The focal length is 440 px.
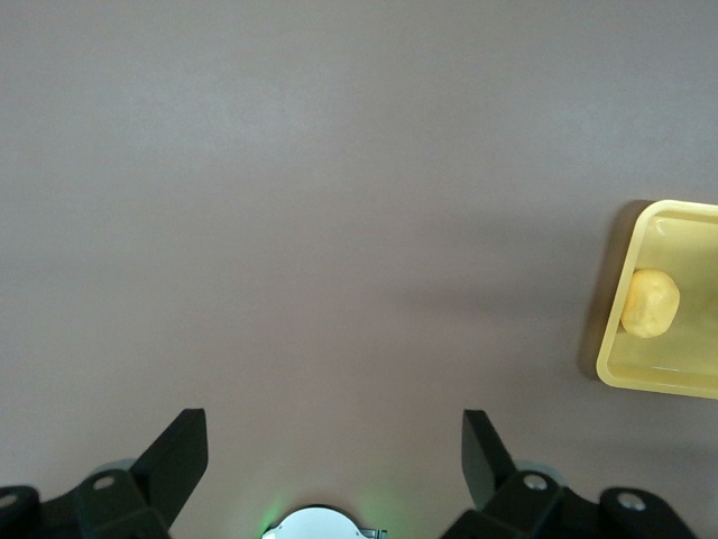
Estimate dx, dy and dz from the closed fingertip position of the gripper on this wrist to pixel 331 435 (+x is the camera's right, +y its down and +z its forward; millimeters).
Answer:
(-38, 186, 507)

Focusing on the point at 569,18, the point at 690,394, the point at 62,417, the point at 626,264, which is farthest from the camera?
the point at 62,417

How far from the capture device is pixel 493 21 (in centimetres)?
52.0

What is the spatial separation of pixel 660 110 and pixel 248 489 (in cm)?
80.2

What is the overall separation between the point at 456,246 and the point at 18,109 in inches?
23.83

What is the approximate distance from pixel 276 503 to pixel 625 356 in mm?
588

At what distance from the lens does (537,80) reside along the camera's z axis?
0.53 metres

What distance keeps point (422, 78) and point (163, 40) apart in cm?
32.7

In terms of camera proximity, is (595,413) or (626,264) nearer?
(626,264)

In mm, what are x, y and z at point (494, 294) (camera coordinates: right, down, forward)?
(183, 28, 606)

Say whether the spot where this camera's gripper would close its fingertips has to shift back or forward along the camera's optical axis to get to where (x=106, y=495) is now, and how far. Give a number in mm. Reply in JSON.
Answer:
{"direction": "back", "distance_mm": 64}

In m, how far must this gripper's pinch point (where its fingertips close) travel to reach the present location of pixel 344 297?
0.45

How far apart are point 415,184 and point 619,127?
0.871ft

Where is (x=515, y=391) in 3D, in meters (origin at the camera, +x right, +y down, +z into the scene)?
(0.227, 0.173, 0.642)

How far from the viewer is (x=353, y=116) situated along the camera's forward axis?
55.3cm

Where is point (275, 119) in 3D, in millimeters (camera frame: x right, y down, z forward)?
(-112, -199, 558)

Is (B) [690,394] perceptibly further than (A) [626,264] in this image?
Yes

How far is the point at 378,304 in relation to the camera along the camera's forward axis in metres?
0.61

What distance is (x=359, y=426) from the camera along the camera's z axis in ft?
2.18

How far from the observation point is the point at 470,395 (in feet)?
2.12

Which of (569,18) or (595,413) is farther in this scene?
(595,413)

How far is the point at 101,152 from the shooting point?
576 mm

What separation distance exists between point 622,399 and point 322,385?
0.45 metres

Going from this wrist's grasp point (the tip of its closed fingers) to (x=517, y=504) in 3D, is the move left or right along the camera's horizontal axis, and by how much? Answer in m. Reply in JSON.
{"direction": "right", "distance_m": 0.045}

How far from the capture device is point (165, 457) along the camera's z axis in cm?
12.0

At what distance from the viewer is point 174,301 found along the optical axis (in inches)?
24.64

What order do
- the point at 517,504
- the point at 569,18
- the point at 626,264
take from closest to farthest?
1. the point at 517,504
2. the point at 569,18
3. the point at 626,264
